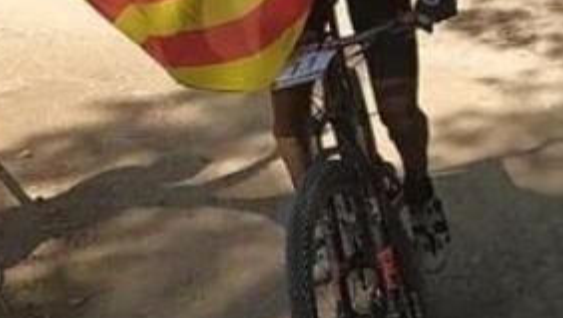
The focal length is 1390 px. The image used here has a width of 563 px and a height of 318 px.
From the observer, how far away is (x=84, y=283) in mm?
5141

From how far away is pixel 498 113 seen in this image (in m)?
6.87

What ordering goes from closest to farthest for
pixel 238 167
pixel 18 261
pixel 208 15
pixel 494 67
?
pixel 208 15 < pixel 18 261 < pixel 238 167 < pixel 494 67

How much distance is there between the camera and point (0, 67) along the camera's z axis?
300 inches

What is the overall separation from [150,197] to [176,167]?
15.3 inches

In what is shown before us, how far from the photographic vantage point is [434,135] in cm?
658

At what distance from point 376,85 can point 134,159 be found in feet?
6.99

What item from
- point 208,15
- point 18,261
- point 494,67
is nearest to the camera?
point 208,15

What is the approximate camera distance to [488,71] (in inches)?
298

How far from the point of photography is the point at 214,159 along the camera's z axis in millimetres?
6350

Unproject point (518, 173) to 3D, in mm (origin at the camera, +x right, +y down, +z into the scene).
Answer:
(1010, 57, 6065)

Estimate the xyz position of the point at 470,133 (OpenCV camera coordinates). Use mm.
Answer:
(881, -124, 6605)

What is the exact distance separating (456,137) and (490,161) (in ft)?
1.17

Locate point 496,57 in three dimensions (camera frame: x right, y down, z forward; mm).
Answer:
(1186, -567, 7793)

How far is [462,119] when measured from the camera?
680 cm

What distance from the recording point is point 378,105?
448 centimetres

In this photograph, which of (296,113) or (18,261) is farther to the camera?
(18,261)

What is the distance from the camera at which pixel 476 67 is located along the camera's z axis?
7.65 m

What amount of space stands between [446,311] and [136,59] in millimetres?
3387

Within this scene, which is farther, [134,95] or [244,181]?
[134,95]

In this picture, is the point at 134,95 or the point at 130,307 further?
the point at 134,95

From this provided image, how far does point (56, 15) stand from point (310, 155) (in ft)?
15.2

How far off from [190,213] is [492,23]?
3.34 m
